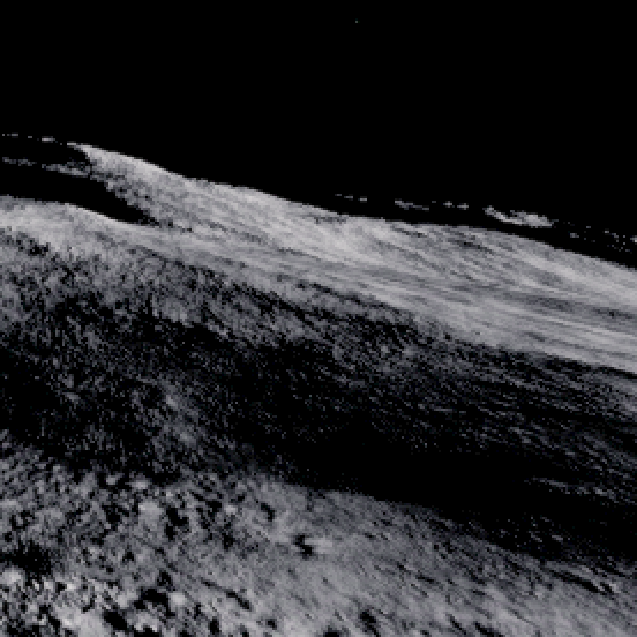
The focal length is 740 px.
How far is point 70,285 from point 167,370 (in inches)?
1040

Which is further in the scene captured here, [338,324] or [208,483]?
[338,324]

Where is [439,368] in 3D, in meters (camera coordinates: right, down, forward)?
(8.70, 3.27, 62.47)

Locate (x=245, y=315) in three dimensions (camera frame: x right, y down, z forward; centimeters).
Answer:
(-763, -54, 7568)

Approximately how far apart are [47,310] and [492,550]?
47.5 m

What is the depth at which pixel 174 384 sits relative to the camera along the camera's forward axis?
5078cm

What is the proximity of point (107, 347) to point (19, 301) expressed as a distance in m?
14.0

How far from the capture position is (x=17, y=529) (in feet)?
82.5

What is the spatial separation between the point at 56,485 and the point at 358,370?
30836 millimetres

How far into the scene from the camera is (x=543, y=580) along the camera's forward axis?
1032 inches

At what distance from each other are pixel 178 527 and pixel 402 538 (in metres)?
7.95

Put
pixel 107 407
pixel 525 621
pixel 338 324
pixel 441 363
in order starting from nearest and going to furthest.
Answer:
1. pixel 525 621
2. pixel 107 407
3. pixel 441 363
4. pixel 338 324

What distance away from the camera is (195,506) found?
31.0 metres

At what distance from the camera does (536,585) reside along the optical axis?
84.4 feet

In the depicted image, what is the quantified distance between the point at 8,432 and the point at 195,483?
1136 cm

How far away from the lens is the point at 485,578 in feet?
85.1

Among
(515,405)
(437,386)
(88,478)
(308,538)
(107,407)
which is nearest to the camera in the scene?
(308,538)

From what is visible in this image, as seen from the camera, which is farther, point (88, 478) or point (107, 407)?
point (107, 407)

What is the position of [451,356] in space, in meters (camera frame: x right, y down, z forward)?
(10.48, 2.60, 68.27)

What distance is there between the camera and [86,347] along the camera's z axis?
5710 centimetres

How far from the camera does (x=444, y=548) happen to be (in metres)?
28.8

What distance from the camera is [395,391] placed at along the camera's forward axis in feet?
175

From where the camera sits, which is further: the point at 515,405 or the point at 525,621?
the point at 515,405
